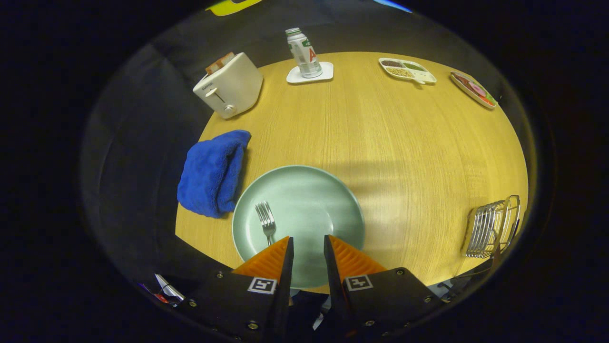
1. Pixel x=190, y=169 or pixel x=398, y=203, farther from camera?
Pixel x=190, y=169.
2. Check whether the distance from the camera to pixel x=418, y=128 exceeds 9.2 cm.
Yes.
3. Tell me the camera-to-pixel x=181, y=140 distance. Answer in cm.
54.9 cm.
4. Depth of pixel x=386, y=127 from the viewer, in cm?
24.4 cm.
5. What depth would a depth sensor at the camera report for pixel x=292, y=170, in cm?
22.8 cm.
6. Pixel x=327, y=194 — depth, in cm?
21.7 cm.
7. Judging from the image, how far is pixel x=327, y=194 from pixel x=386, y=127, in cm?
17.7 cm.
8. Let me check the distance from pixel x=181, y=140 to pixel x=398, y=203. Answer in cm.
85.9 cm.
